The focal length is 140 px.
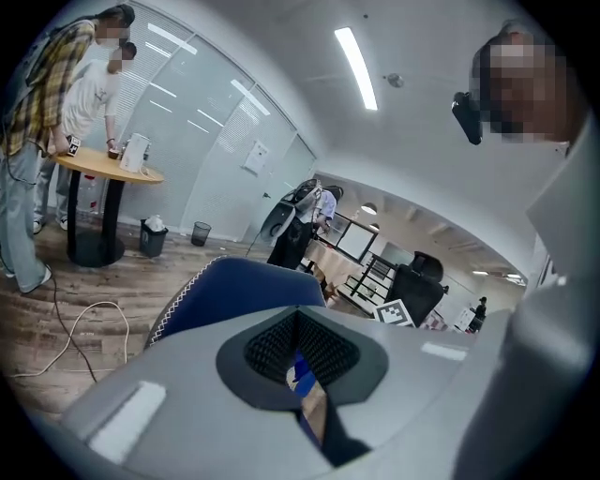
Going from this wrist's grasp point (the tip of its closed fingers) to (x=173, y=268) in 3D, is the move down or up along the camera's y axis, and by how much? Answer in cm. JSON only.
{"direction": "down", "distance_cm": 24.6}

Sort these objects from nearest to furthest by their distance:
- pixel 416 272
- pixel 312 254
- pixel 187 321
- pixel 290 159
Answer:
pixel 187 321 → pixel 416 272 → pixel 312 254 → pixel 290 159

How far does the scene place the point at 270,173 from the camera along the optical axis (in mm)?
2399

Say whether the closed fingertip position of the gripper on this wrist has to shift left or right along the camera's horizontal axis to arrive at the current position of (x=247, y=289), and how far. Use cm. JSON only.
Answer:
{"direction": "left", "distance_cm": 10.5}

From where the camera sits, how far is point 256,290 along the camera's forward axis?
0.27m

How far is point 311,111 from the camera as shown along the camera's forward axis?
224.3 cm

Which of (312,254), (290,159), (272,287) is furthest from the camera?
(290,159)

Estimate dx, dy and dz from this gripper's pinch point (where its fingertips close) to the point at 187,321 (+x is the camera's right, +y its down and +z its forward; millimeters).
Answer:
(-193, 89, 73)

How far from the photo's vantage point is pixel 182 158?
51.03 inches

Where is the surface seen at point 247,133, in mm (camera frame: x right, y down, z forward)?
(-716, -1519, 1723)

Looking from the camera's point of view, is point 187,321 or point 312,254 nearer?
point 187,321

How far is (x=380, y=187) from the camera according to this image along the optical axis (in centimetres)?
242.0

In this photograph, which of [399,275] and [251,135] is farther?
[251,135]

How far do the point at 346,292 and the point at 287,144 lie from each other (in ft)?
9.91

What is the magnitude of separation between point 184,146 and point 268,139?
4.213 feet

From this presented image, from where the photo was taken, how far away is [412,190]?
209.2cm

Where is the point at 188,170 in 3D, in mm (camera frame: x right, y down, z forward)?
(-1350, -851, 1424)

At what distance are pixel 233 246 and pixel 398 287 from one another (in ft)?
7.66

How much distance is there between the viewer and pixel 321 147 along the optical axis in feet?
9.72

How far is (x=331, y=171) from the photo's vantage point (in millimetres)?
3039

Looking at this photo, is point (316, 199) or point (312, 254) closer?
point (316, 199)

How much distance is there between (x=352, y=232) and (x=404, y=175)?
1.76 m

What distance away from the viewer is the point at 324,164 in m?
3.15

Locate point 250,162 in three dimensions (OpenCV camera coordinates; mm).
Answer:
(-716, -1184, 2017)

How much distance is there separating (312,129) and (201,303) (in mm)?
3346

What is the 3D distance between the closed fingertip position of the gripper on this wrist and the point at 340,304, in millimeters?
2466

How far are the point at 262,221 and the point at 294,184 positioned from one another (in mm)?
1096
